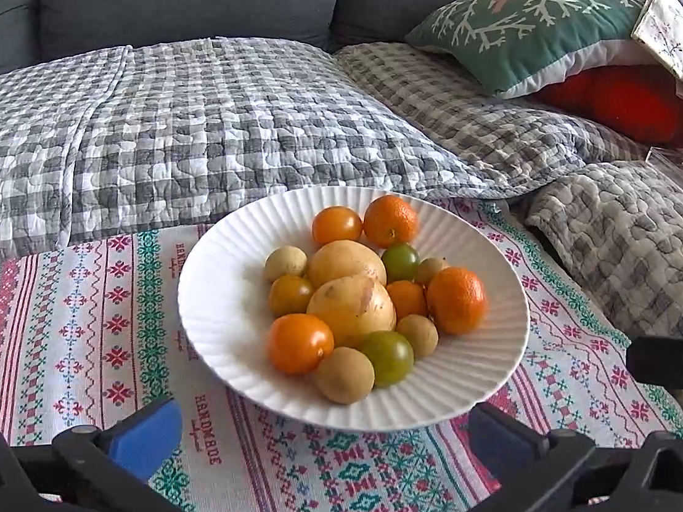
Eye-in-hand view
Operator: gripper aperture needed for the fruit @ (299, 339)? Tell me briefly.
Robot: Roughly 1.3 inches.
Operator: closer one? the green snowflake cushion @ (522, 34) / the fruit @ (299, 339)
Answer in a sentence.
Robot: The fruit is closer to the camera.
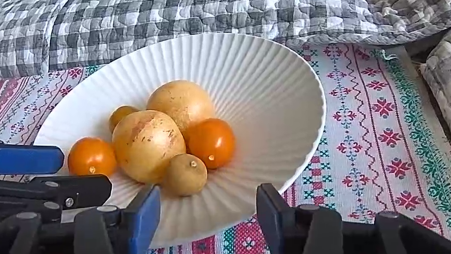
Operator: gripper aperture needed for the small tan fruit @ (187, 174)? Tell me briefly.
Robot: Roughly 1.0 inches.
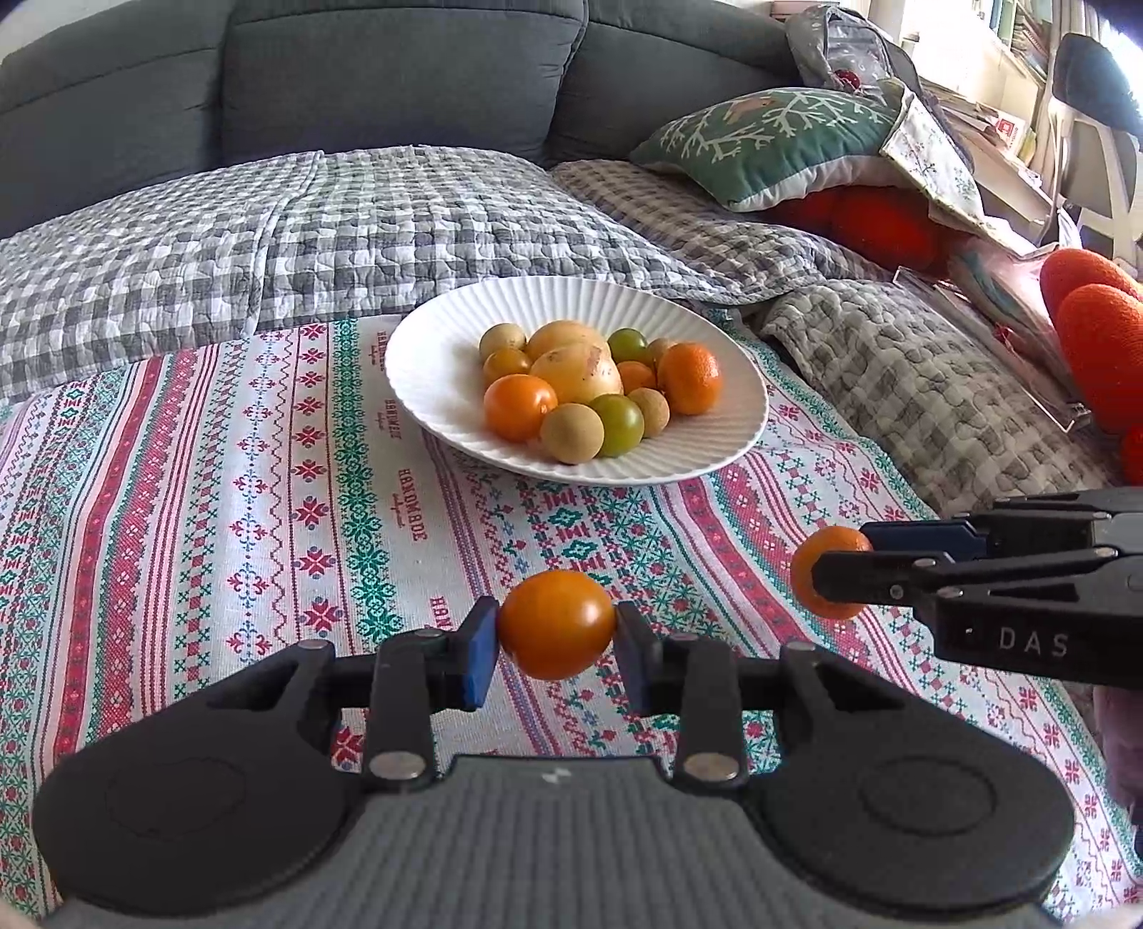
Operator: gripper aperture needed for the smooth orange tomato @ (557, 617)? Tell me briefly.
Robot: Roughly 1.3 inches.
